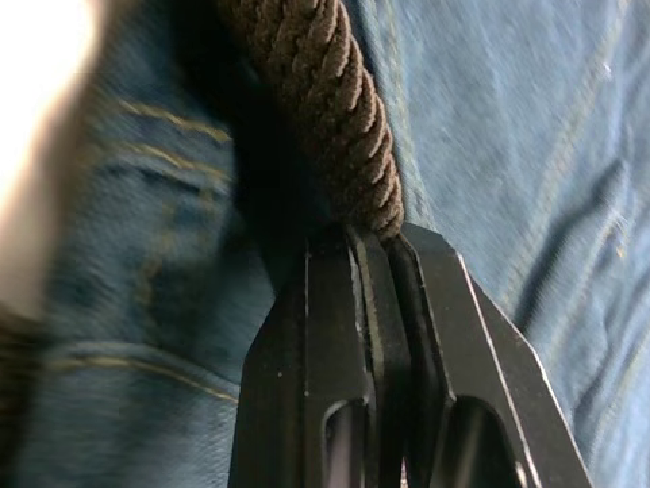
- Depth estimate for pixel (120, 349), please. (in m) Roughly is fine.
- 0.08 m or so.
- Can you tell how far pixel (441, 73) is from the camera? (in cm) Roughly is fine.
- Pixel (441, 73) sits about 13 cm away.
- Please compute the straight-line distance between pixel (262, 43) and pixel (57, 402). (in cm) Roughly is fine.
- About 6 cm apart.
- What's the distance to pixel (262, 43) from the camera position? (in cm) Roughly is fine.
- I'd say 7 cm.
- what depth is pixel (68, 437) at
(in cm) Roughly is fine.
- 8 cm.
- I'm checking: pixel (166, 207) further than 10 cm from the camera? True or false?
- False.
